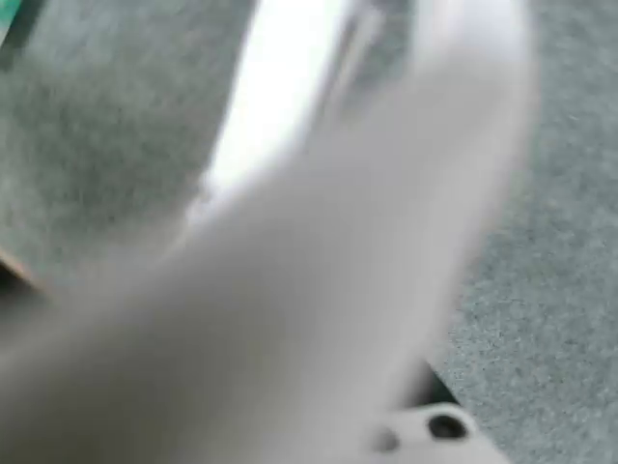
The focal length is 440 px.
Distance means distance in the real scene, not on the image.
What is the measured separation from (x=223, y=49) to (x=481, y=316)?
7.52 inches

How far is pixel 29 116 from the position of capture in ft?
0.666

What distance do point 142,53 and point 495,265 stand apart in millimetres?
203

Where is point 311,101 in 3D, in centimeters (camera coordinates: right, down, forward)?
(0.4, -5.9, 20.3)

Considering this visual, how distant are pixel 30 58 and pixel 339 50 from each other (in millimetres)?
138

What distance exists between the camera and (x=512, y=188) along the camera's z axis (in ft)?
0.717

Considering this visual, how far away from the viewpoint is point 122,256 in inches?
8.84

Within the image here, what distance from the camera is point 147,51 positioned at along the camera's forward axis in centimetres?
19.6

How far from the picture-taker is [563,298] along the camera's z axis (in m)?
0.239

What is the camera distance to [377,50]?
197 millimetres

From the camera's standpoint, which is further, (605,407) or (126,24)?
(605,407)

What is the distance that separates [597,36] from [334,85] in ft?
0.397

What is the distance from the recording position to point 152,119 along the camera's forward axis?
0.205 meters

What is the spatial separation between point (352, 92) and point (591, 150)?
12.1cm

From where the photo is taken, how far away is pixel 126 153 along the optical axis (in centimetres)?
20.9

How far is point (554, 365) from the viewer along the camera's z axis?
253 millimetres

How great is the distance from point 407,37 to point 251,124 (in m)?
0.080

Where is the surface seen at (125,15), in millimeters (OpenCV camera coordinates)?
(-77, -92, 191)

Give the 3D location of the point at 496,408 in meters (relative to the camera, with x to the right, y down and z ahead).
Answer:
(0.116, 0.107, 0.261)
